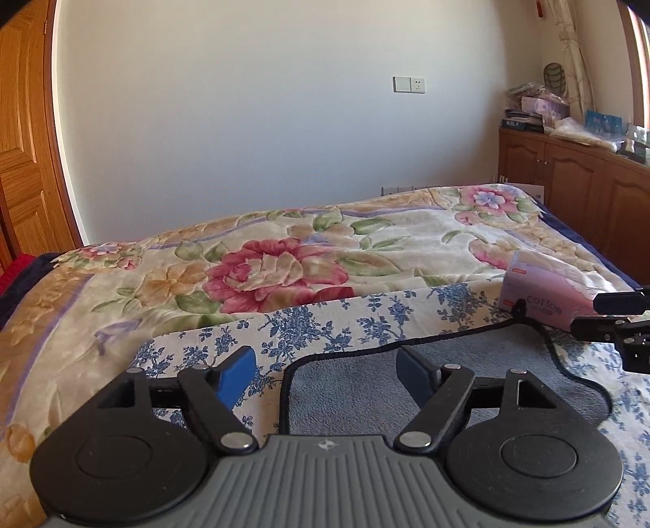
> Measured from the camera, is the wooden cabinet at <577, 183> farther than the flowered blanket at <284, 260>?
yes
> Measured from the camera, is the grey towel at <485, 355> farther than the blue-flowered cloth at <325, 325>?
no
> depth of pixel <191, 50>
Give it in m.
about 1.022 meters
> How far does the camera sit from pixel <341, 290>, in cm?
about 44.7 centimeters
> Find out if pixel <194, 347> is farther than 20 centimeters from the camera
yes
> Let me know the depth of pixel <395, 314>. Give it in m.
about 0.378 meters
